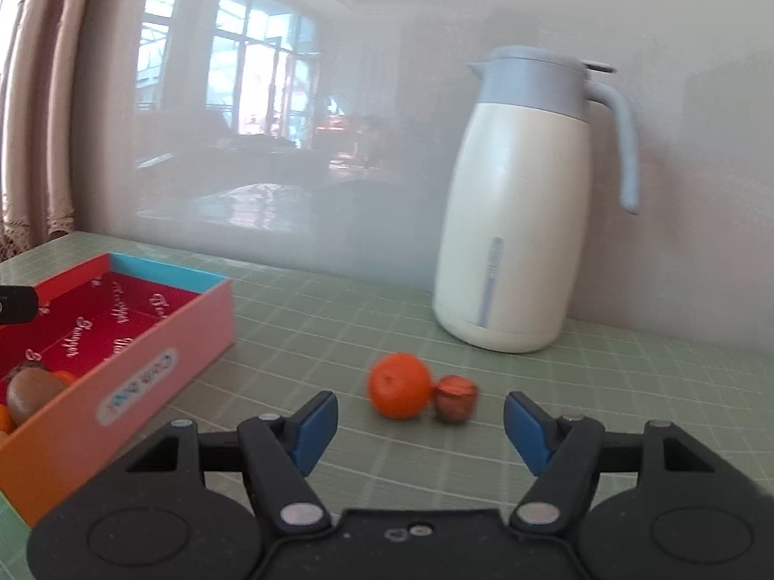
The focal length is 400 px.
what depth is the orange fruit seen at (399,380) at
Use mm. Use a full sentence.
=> In this image, the depth of the orange fruit seen at (399,380) is roughly 236 millimeters.
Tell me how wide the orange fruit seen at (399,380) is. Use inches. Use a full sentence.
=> The physical width of the orange fruit seen at (399,380) comes out to 1.6 inches.
